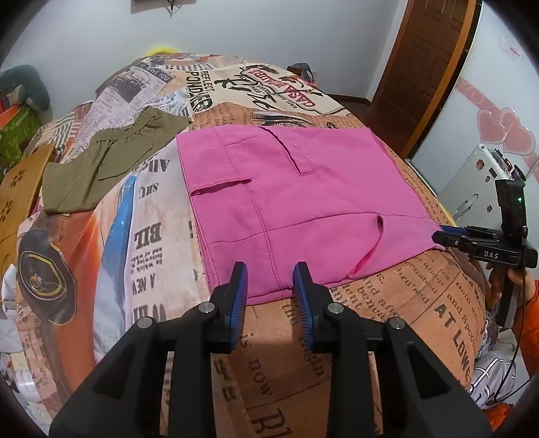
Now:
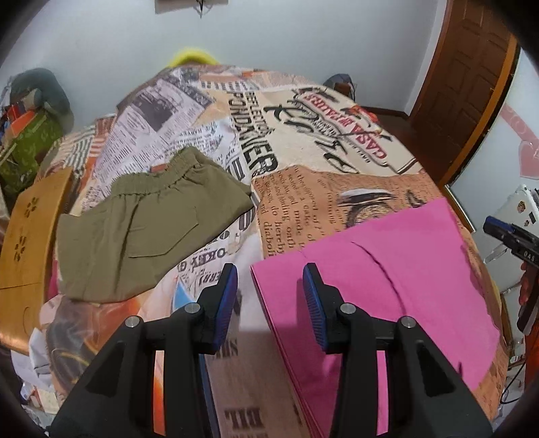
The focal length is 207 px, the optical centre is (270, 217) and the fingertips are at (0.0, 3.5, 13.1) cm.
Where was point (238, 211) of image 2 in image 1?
[179, 130]
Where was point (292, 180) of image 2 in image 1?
[220, 110]
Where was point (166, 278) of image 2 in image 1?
[122, 179]
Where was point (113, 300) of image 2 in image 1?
[81, 208]
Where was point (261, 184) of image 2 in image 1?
[198, 115]
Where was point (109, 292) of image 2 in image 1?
[78, 203]
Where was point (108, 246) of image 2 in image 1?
[83, 175]
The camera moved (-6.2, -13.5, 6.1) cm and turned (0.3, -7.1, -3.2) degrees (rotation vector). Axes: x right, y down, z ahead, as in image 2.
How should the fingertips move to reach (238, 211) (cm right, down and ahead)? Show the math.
Match in image 1: (179, 130)
Lens distortion: too large to triangulate
Depth ≈ 24.8 cm
Right of the camera = (x - centre x) * depth / focal length = (238 - 270) * 24.8 / 207 = -3.8 cm
Down from the camera = (y - centre y) * depth / focal length = (211 - 217) * 24.8 / 207 = -0.7 cm
From the fingertips = (right, down, depth) - fingertips = (-3.8, -0.7, 24.8) - (0.0, 3.5, 13.1) = (-3.8, -4.2, 11.7) cm
Would the fingertips close on that exact spot? no
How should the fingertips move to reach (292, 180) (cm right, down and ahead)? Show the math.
Match in image 1: (220, 110)
Lens distortion: too large to triangulate
Depth ≈ 25.4 cm
Right of the camera = (x - centre x) * depth / focal length = (292 - 270) * 25.4 / 207 = 2.7 cm
Down from the camera = (y - centre y) * depth / focal length = (180 - 217) * 25.4 / 207 = -4.5 cm
From the fingertips = (right, down, depth) - fingertips = (2.7, -4.5, 25.4) - (0.0, 3.5, 13.1) = (2.7, -8.0, 12.3) cm
Would the fingertips close on that exact spot? no
